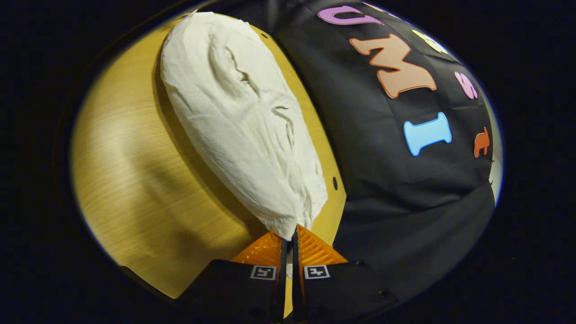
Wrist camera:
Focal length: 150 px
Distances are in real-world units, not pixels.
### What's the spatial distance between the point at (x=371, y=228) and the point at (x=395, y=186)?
approximately 33.2 cm

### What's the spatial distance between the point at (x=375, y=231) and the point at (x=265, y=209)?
approximately 85.2 cm

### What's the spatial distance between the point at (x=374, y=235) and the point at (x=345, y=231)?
approximately 18.7 cm

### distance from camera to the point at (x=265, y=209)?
approximately 10.8 cm

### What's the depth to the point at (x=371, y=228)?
approximately 67.9 cm

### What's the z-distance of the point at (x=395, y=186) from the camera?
approximately 57.0 cm

